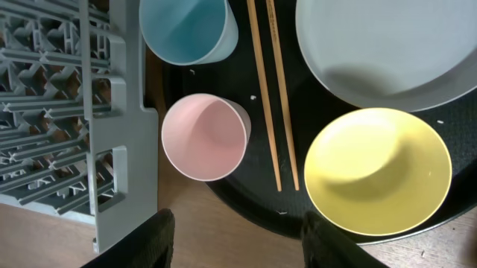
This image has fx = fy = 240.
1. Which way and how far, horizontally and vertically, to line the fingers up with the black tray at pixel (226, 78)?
left: 0.5 in; up: 0.5 in
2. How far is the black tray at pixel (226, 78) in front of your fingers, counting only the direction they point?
about 8.2 in
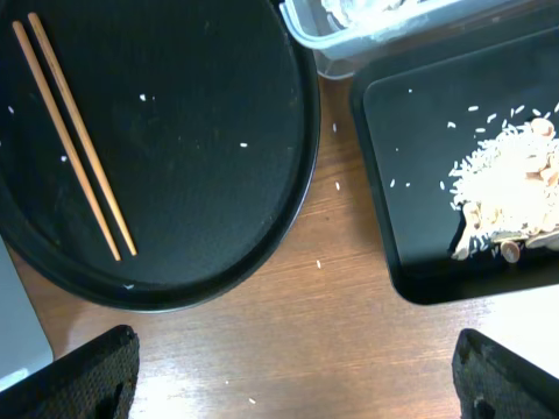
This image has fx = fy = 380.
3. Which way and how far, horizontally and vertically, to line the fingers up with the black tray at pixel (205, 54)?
left: 3.1 in; up: 2.3 in
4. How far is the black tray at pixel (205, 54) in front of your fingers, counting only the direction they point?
about 10.9 in
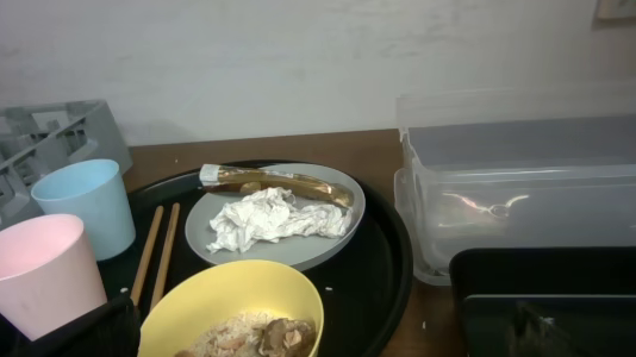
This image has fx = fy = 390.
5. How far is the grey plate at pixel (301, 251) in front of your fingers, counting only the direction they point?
about 9.3 in
